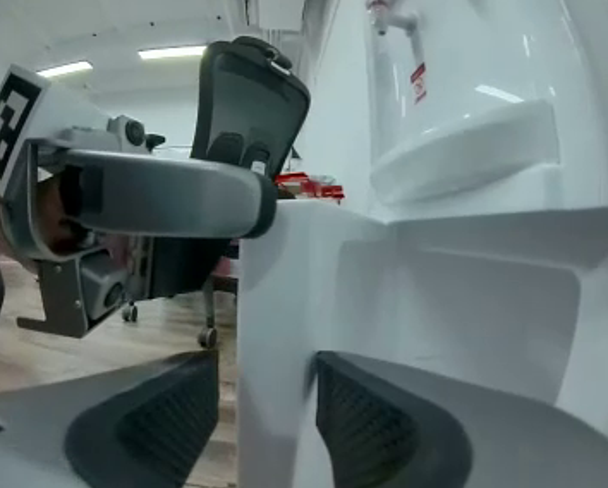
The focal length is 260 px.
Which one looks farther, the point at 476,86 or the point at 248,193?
the point at 476,86

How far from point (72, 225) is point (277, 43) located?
4.09m

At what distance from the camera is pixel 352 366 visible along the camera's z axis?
0.09 m

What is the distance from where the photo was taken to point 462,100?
0.20 m

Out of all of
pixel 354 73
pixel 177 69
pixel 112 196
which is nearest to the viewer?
pixel 112 196

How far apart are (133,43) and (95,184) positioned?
15.344 ft

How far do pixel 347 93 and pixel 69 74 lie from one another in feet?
16.27

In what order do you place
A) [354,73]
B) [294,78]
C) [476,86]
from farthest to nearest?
[354,73]
[294,78]
[476,86]

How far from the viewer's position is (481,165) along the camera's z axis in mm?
138

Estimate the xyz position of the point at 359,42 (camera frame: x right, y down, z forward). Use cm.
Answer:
(33.2, -108.6, 117.8)

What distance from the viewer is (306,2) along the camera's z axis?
2.25 m

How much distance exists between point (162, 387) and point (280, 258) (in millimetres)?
59

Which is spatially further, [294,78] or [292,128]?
[292,128]

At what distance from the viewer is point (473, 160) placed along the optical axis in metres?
0.14

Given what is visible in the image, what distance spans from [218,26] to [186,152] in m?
2.00

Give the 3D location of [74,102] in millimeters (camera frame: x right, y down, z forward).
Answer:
(-123, -76, 97)

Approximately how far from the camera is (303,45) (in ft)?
10.10

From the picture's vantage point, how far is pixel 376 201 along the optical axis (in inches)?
11.95

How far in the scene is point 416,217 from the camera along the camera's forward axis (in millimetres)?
232

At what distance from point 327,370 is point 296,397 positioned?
0.02 metres

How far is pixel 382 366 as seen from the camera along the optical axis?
0.09m

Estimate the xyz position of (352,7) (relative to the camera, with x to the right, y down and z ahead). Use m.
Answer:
(0.336, -1.400, 1.208)
